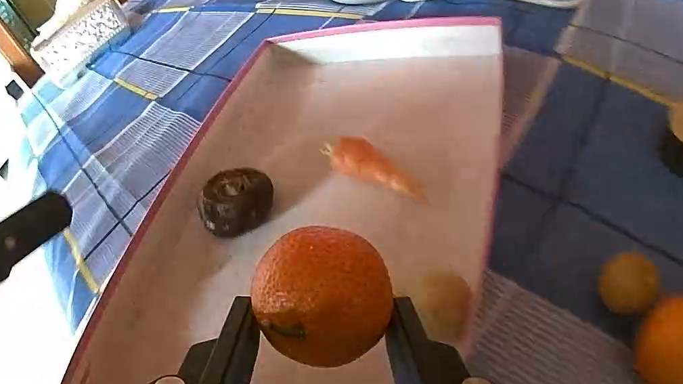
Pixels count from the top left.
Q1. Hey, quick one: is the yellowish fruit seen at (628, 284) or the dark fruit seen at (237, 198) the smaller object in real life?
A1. the yellowish fruit

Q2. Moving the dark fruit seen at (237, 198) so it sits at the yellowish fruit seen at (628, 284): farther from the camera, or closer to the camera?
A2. closer

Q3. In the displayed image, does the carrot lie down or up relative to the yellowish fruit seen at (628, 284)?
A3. up

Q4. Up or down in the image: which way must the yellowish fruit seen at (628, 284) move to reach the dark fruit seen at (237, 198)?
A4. up

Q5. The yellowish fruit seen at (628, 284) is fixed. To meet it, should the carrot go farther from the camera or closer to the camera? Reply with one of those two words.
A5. closer

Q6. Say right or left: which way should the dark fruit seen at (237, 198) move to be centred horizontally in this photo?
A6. right

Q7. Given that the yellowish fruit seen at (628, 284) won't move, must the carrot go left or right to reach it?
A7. right

